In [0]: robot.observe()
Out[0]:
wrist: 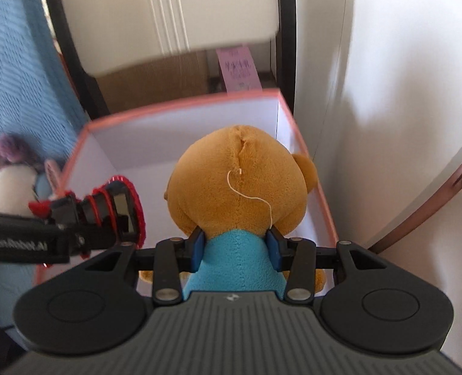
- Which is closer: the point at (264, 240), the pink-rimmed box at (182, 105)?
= point at (264, 240)
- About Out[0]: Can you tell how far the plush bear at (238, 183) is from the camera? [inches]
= 4.8
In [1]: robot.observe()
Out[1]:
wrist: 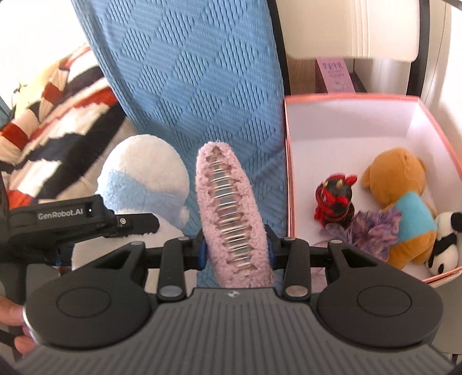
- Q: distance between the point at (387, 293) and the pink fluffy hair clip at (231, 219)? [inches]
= 3.2
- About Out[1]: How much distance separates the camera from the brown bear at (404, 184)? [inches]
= 9.9
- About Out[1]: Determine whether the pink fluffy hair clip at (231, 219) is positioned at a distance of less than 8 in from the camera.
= Yep
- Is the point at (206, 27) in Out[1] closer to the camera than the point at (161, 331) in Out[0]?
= Nope
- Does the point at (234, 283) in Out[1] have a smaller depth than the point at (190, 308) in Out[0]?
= Nope
